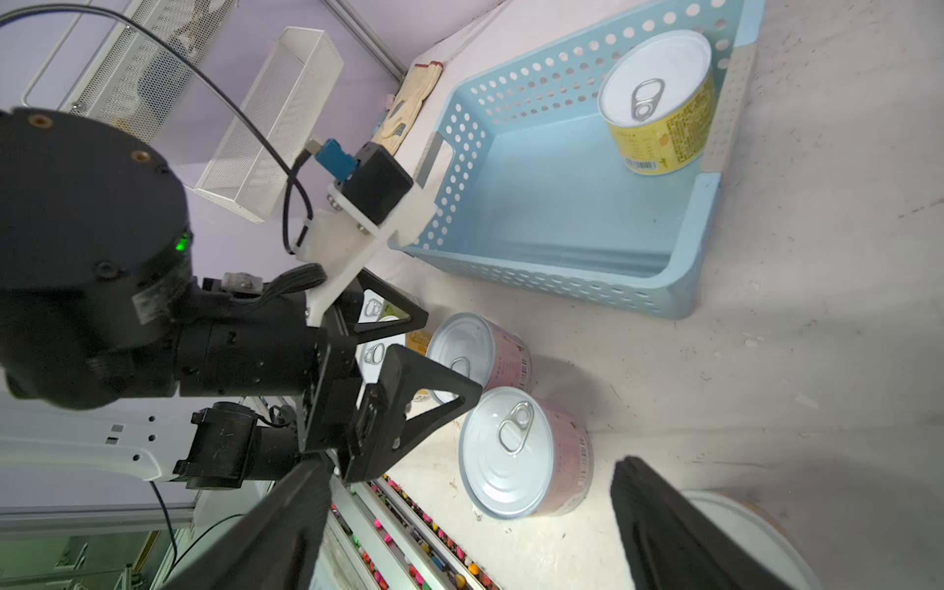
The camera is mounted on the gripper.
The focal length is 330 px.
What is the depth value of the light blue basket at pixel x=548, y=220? 0.342 metres
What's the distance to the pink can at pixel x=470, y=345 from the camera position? 0.273 metres
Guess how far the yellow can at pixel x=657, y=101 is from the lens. 0.237 metres
